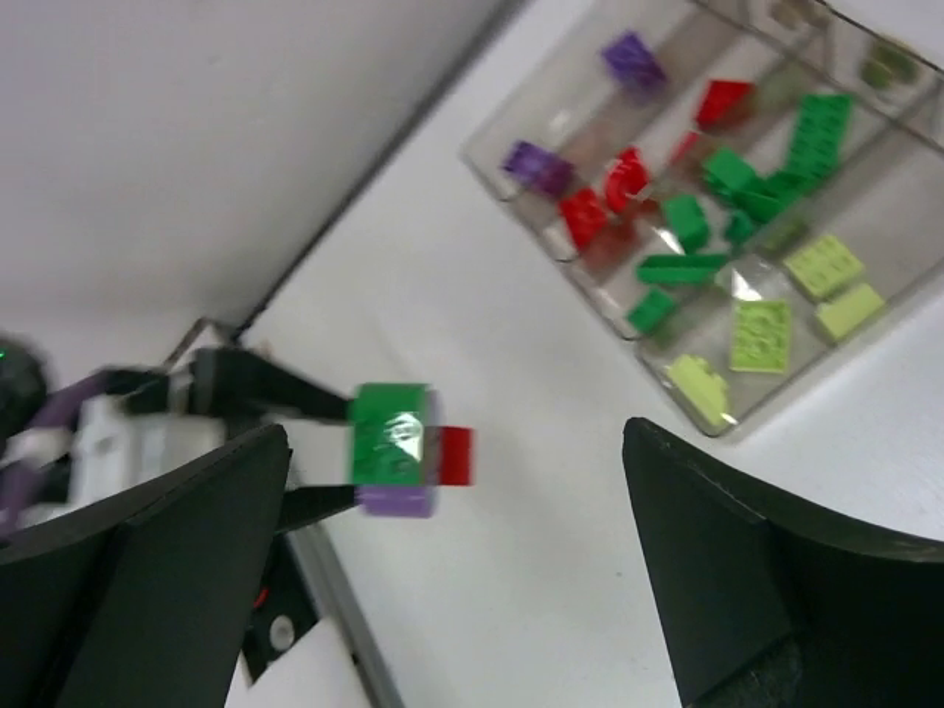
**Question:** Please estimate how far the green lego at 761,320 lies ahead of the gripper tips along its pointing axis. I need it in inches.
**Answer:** roughly 7.0 in

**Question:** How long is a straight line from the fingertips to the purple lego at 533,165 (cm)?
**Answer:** roughly 39.9 cm

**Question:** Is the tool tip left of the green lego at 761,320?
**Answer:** yes

